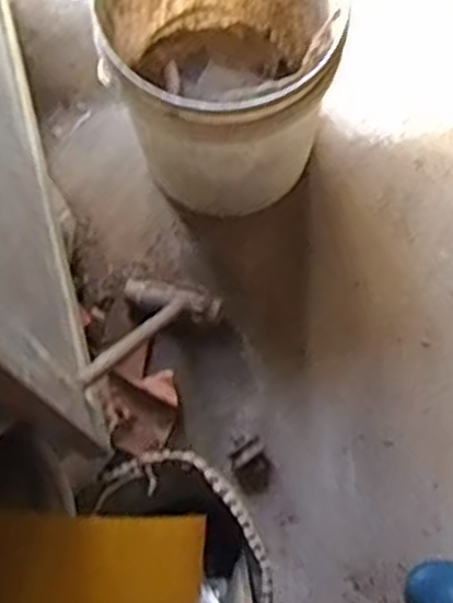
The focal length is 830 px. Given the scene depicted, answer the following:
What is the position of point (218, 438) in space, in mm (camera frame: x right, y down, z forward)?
(-11, 187, 1140)

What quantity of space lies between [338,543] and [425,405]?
0.742 feet

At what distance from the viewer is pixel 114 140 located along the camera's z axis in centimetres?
131.5

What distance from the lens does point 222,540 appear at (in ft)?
3.48

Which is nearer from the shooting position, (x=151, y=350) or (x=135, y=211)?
(x=151, y=350)

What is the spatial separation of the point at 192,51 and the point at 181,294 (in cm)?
33.4

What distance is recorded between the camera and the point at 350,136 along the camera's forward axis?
50.08 inches

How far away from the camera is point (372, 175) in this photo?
1.25 meters

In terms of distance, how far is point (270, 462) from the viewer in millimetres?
1141

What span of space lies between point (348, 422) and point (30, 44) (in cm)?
72.0

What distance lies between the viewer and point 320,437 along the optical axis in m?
1.16

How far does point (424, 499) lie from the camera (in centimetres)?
113.5

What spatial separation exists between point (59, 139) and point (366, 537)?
731 millimetres

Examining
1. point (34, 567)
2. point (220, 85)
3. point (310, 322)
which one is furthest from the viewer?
point (310, 322)

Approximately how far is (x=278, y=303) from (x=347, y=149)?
0.27m

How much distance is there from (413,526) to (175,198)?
0.58m

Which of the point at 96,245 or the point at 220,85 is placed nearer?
the point at 220,85

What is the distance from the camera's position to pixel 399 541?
1.12m

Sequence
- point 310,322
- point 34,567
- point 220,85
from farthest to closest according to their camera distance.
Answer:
point 310,322 > point 220,85 > point 34,567

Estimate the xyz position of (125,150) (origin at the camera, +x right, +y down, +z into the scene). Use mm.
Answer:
(-163, -243, 1321)

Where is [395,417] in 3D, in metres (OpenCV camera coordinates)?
(0.238, 0.163, 1.164)

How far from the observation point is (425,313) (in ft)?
3.95
